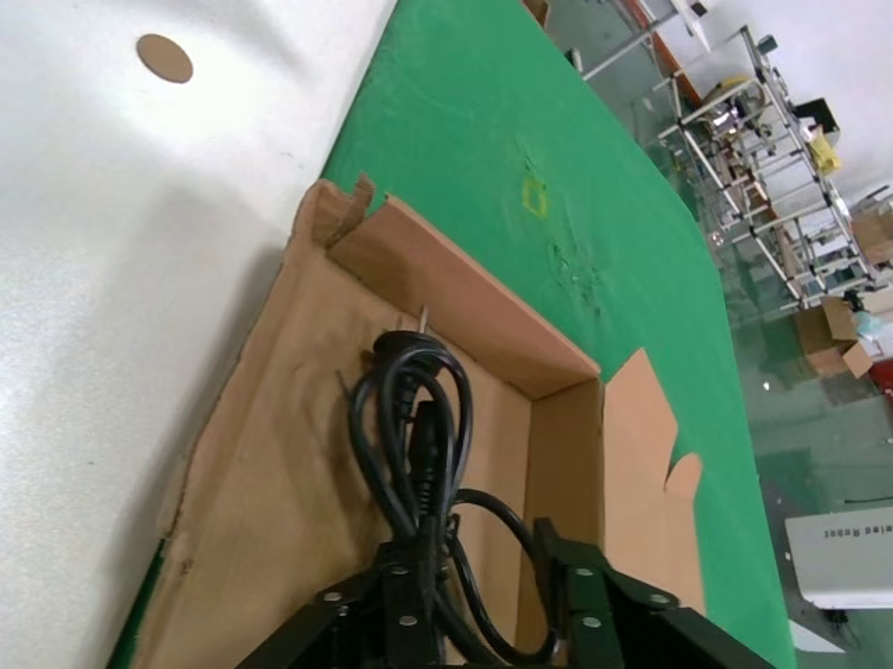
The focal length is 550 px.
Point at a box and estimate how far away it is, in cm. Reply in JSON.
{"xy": [826, 328], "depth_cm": 462.8}
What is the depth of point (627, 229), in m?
0.604
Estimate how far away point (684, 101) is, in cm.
454.2
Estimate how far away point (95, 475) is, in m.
0.185
